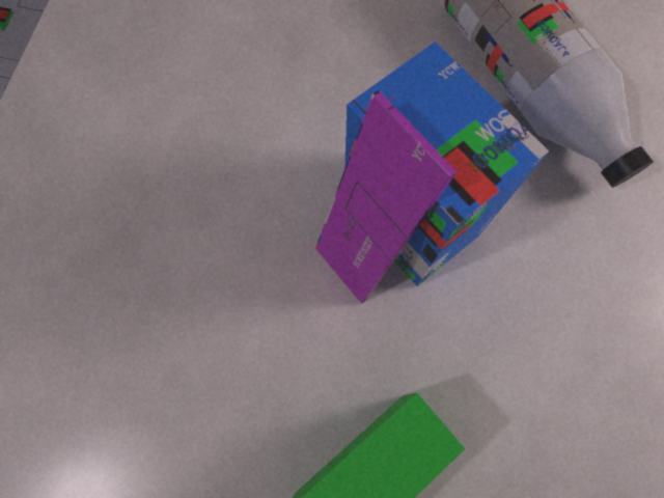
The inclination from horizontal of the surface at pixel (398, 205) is 75 degrees.
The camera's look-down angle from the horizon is 73 degrees.
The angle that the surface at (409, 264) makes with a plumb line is 0 degrees.
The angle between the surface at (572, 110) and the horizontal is 52 degrees.
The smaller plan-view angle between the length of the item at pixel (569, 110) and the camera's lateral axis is 62 degrees.
